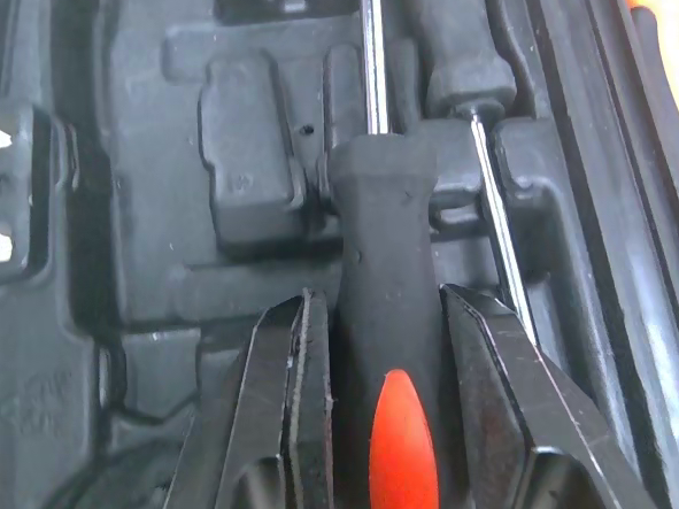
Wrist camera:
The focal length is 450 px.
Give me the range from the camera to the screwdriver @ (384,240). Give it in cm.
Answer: The screwdriver @ (384,240) sits about 8 centimetres away.
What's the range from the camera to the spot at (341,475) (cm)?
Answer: About 7 centimetres from the camera.
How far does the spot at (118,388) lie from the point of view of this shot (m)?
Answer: About 0.11 metres from the camera.
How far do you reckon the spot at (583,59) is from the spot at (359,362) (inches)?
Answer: Just about 4 inches.
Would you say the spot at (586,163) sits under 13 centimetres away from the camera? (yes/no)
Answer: yes
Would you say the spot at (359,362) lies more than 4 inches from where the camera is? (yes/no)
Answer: no
